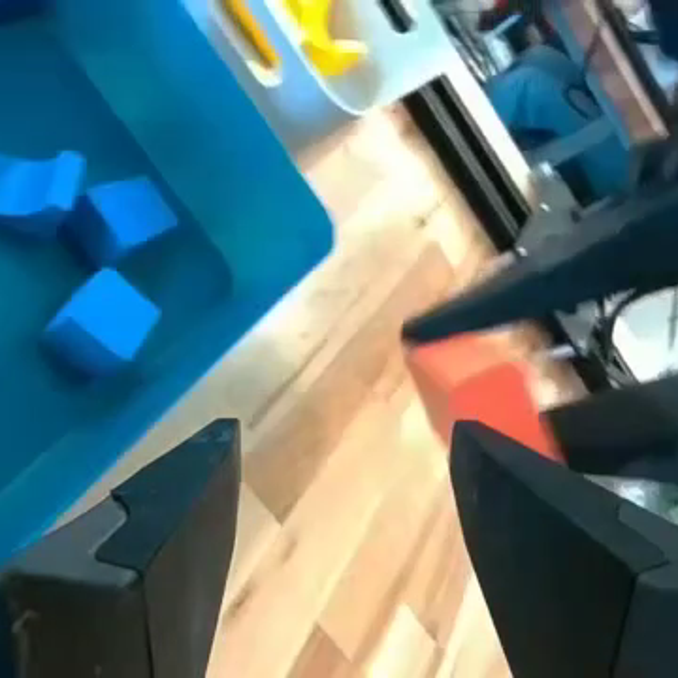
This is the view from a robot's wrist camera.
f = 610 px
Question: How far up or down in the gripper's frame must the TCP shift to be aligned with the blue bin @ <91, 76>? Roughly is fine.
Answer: Move the gripper 8cm up.

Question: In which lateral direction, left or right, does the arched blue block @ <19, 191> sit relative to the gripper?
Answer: The answer is left.

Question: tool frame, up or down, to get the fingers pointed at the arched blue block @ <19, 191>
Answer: The gripper should go up.

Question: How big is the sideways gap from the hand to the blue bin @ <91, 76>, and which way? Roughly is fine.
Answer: Something like 12cm left.

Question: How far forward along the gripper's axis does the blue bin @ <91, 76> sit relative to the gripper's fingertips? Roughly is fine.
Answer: 24cm forward.

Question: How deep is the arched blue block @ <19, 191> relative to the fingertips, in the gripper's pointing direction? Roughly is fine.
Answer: 16cm in the pointing direction.

